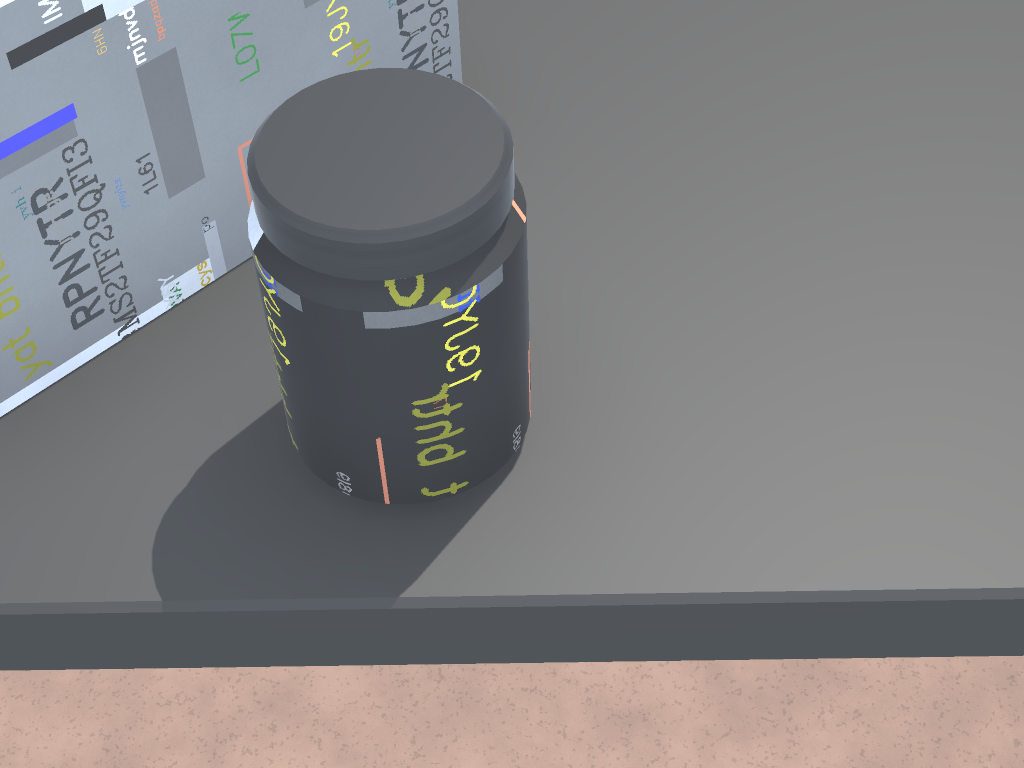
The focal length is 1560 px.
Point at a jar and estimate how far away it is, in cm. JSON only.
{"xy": [394, 281], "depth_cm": 33.9}
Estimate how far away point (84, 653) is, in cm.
39.6
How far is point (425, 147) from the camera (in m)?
0.344
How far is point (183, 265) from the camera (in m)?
0.441
